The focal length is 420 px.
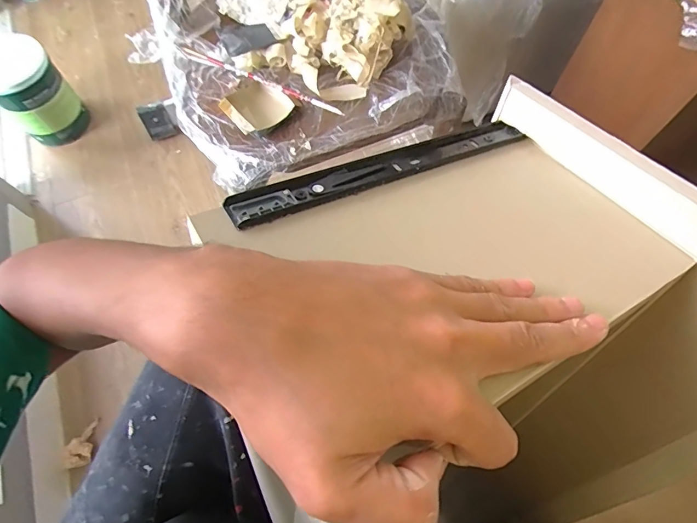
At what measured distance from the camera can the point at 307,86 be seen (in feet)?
2.155

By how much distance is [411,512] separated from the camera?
0.142 m

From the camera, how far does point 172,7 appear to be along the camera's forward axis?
2.240 ft

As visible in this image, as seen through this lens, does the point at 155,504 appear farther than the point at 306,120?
No

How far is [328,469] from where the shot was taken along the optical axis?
5.43 inches

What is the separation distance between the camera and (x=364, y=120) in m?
0.643

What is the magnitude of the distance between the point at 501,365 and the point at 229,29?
752 millimetres

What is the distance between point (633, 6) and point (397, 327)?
0.819 meters

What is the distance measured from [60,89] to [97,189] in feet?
0.839

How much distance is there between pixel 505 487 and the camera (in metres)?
0.623

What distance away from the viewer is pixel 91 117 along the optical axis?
115.6cm

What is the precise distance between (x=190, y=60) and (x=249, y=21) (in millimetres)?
154

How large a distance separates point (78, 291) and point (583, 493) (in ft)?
1.542

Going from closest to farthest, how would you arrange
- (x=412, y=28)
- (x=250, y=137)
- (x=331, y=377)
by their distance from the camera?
(x=331, y=377) < (x=250, y=137) < (x=412, y=28)

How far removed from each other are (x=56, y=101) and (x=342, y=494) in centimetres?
129.2

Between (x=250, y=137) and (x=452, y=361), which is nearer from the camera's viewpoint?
(x=452, y=361)

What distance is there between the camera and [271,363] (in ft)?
0.495

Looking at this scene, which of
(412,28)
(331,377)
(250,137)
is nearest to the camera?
(331,377)

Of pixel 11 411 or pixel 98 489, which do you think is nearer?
pixel 11 411

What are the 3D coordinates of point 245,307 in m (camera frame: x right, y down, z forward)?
(-0.037, 0.017, 0.153)

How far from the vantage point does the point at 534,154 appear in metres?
0.329

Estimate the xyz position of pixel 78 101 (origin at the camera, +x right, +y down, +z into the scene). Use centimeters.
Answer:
(-72.4, -42.8, 112.6)

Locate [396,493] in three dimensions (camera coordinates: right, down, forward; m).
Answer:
(0.016, 0.079, 0.143)
